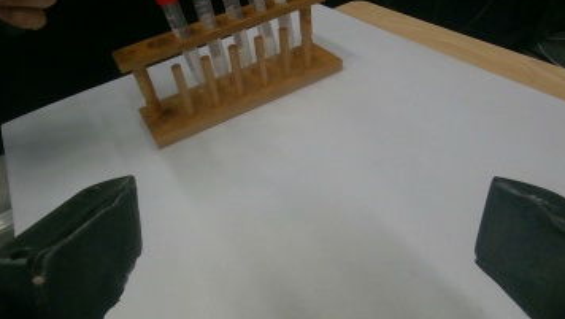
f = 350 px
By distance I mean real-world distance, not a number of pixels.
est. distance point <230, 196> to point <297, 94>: 16 centimetres
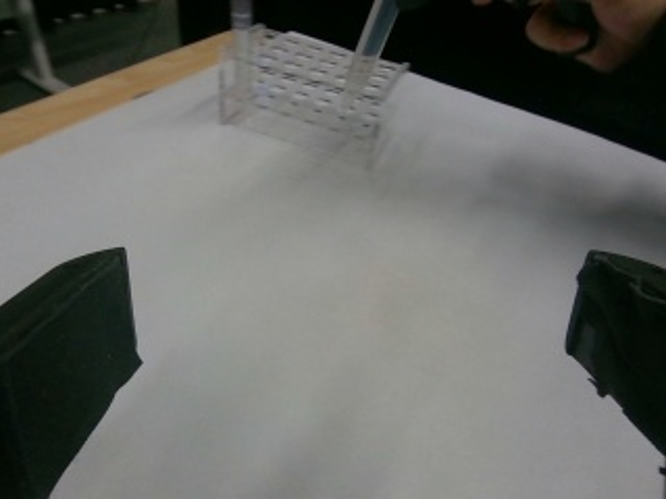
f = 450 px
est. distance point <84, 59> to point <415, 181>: 193 centimetres
